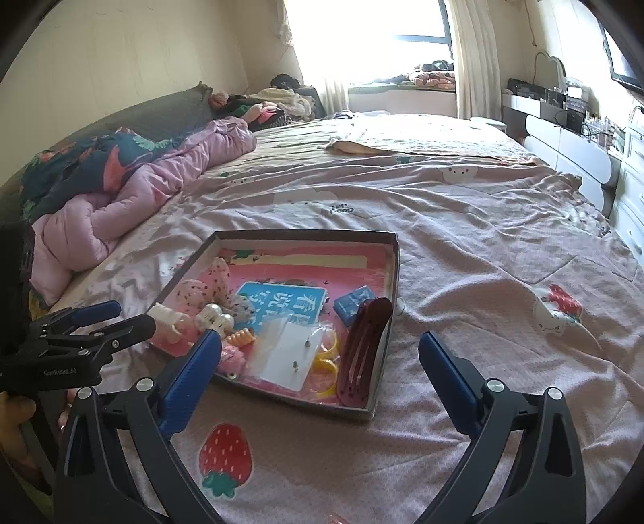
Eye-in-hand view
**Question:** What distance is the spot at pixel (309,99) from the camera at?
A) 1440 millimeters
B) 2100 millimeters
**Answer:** B

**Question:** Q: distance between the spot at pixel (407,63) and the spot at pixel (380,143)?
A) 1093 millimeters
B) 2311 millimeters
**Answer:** B

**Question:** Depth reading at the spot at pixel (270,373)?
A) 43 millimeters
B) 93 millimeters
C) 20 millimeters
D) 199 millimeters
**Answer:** D

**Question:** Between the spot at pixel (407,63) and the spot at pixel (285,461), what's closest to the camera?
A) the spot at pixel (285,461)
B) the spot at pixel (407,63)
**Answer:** A

